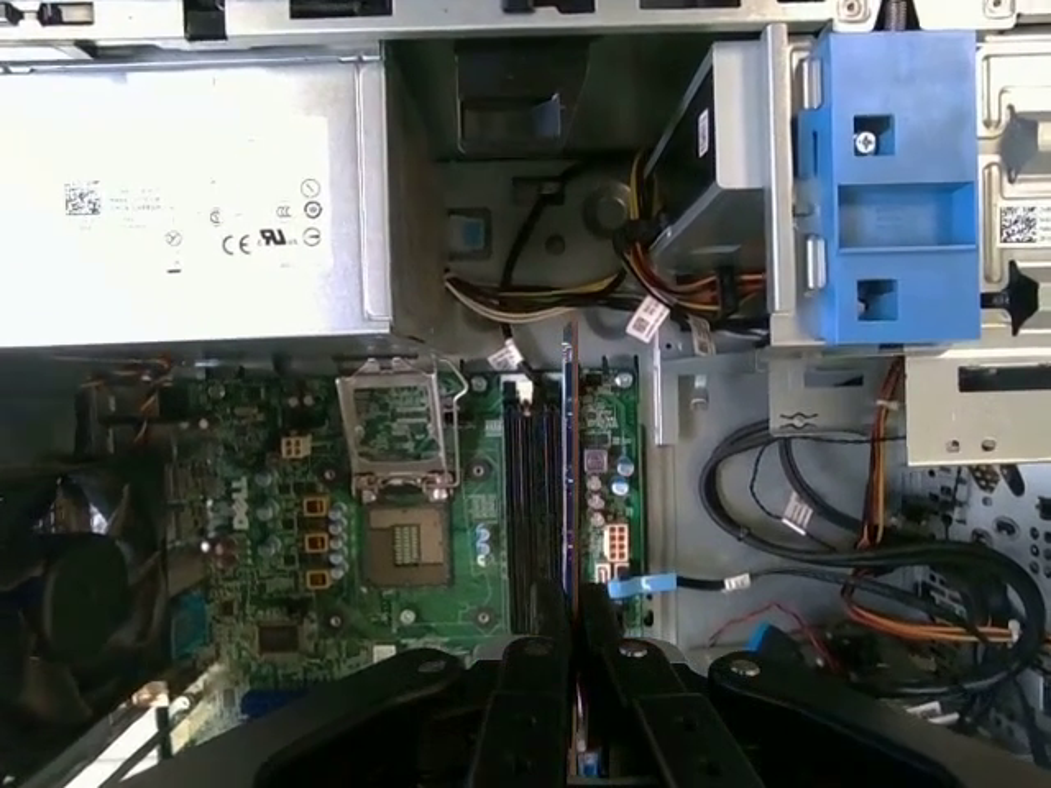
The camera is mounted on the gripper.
Input: Based on this photo, what's the distance between the processor socket near (403, 550) and the grey power supply near (183, 197)? Use a full sentence.
Output: The segment joining the processor socket and the grey power supply has a length of 19.9 cm.
Input: For my lab report, what is the width of the blue drive bracket? Use a full sentence.
Output: In reality, the blue drive bracket is 4.5 cm wide.
Input: Estimate how far from the lens the processor socket is. Use a full sentence.
Output: The distance from the camera to the processor socket is 32.5 cm.
Input: So how long's the blue drive bracket? Use a full sentence.
Output: The span of the blue drive bracket along its longest direction is 8.1 cm.
